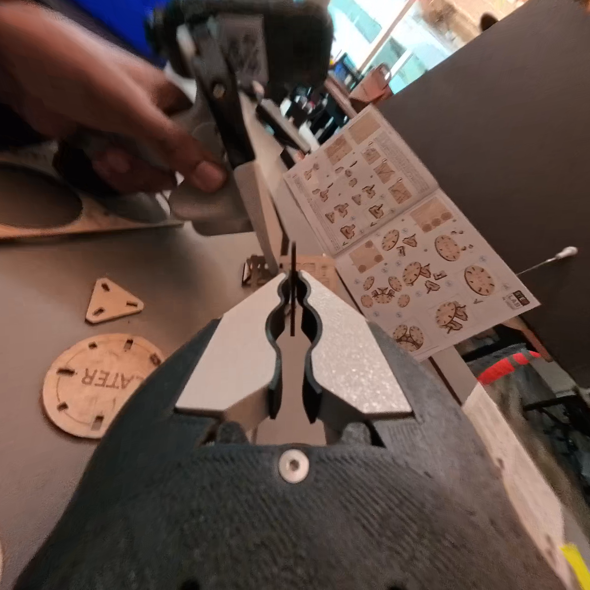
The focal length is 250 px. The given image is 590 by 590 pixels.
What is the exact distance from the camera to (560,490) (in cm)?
255.6

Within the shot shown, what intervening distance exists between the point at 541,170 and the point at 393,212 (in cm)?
17.7

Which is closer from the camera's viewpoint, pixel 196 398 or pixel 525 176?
pixel 196 398

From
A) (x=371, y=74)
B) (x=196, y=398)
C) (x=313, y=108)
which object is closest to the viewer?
(x=196, y=398)

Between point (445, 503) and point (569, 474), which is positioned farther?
point (569, 474)

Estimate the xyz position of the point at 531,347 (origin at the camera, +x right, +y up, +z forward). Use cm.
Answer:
(130.3, -28.7, 136.5)

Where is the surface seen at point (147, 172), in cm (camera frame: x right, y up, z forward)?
(-9.6, 8.0, 16.1)

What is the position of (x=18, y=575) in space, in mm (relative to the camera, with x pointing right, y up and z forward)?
(-96, -97, 86)

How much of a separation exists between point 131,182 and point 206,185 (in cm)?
5.9

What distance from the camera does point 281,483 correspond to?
0.155ft

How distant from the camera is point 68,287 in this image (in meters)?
0.141

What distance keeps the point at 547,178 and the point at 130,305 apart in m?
0.462

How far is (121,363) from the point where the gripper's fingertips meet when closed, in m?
0.110

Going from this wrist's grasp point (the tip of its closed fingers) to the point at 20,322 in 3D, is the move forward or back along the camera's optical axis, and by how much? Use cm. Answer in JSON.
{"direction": "back", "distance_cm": 3.3}

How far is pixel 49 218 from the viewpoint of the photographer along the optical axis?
5.98 inches

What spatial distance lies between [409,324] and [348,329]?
0.267 m

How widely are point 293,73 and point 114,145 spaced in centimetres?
13.8

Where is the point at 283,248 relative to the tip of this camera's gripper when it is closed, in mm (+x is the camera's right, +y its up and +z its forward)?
(-8, 16, 6)

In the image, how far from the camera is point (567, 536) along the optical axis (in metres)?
0.379

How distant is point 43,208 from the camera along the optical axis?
0.152 metres

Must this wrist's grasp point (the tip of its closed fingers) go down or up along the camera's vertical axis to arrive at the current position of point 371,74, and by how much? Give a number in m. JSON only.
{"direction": "up", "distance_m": 1.642}

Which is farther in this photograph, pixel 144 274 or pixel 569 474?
pixel 569 474

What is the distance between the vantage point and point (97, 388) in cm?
12.4

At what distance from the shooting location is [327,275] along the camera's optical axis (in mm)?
157

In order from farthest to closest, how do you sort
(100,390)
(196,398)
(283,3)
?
(283,3)
(100,390)
(196,398)

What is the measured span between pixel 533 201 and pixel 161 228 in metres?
0.418

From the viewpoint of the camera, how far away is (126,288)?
161 millimetres
